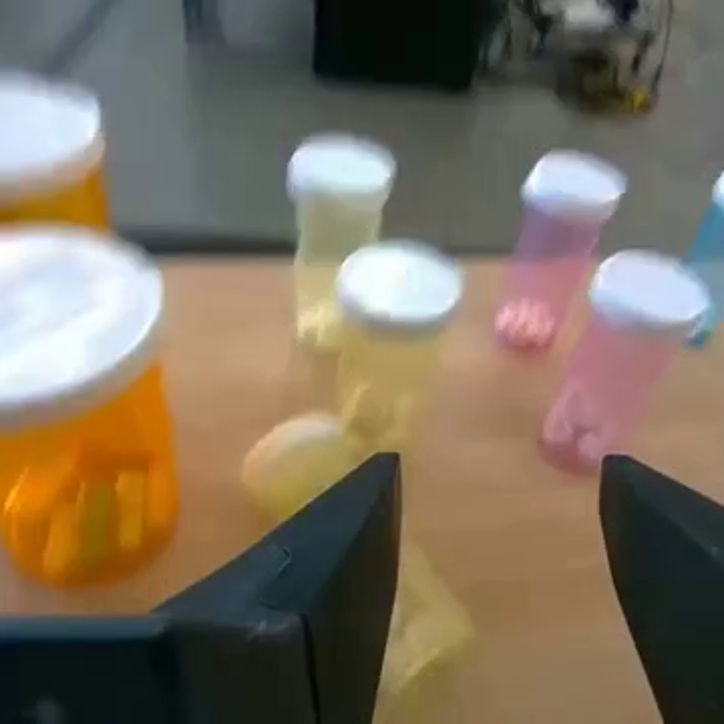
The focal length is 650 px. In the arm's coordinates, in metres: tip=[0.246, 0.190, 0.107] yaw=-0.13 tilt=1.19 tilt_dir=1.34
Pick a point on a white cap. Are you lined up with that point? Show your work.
White cap: pixel (7, 328)
Going straight down, the gripper lands at: (417, 655)
Error right in the picture ≈ -0.088 m
Error up in the picture ≈ 0.020 m
Picture right, in the arm's axes = (cos(yaw), sin(yaw)) = (cos(-0.13), sin(-0.13)) = (0.992, -0.130)
Picture up, in the arm's axes = (-sin(yaw), cos(yaw)) = (0.130, 0.992)
Move = error right × picture right + error up × picture up = -0.088 × (0.992, -0.130) + 0.020 × (0.130, 0.992) = (-0.085, 0.031) m
Goal = tip + move = (0.246, 0.190) + (-0.085, 0.031) = (0.161, 0.221) m
Length of the move = √((-0.085)² + 0.031²) = 0.090 m
Lined up (within 0.02 m)? 0.090 ≥ 0.02, so no
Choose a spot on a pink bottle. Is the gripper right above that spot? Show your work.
Pink bottle: pixel (650, 302)
Going straight down, the gripper lands at: (417, 655)
Error right in the picture ≈ 0.042 m
Error up in the picture ≈ 0.063 m
Picture right, in the arm's axes = (cos(yaw), sin(yaw)) = (cos(-0.13), sin(-0.13)) = (0.992, -0.130)
Picture up, in the arm's axes = (-sin(yaw), cos(yaw)) = (0.130, 0.992)
Move = error right × picture right + error up × picture up = 0.042 × (0.992, -0.130) + 0.063 × (0.130, 0.992) = (0.050, 0.057) m
Goal = tip + move = (0.246, 0.190) + (0.050, 0.057) = (0.296, 0.247) m
Length of the move = √(0.050² + 0.057²) = 0.076 m
Lined up (within 0.02 m)? 0.076 ≥ 0.02, so no
